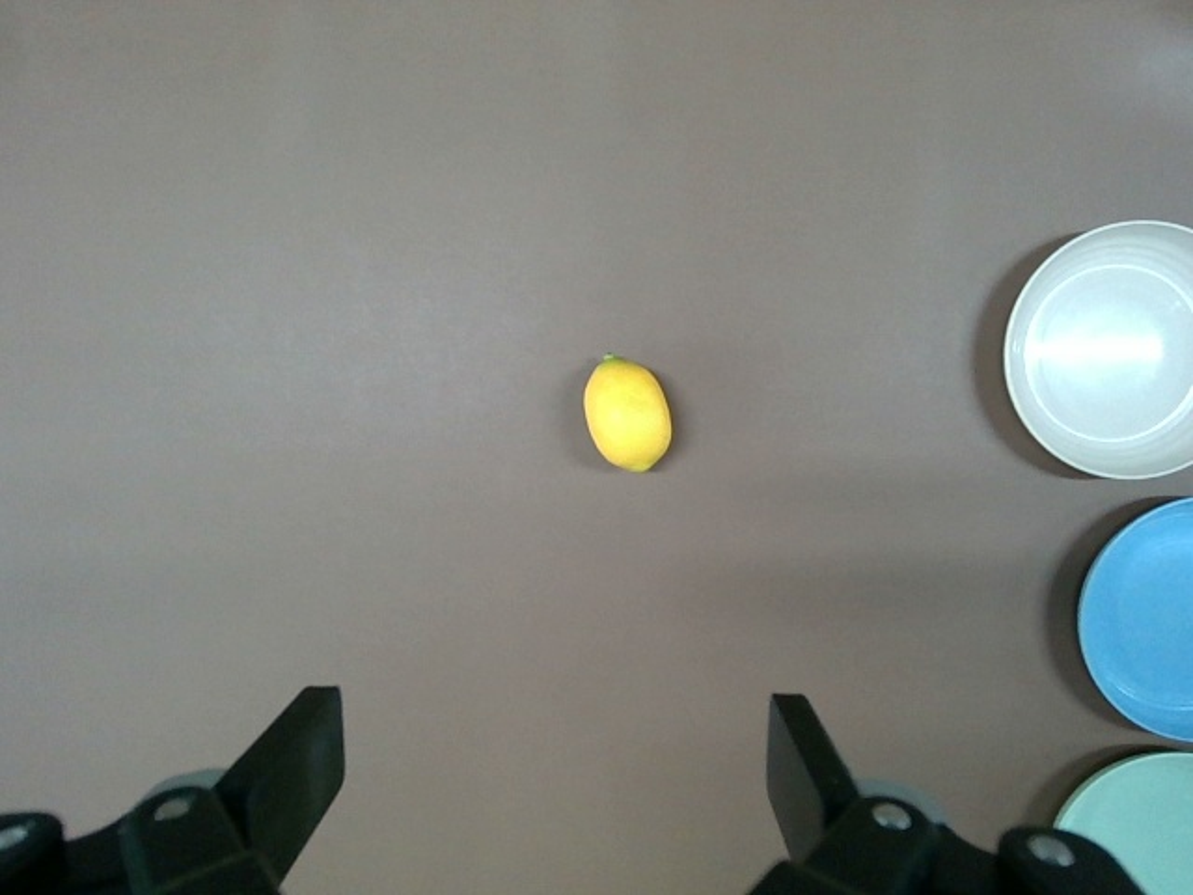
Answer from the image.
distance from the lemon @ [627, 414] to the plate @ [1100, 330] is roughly 38 cm
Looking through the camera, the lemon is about 53 cm away.
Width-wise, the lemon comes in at 6 cm.
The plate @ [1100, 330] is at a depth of 56 cm.
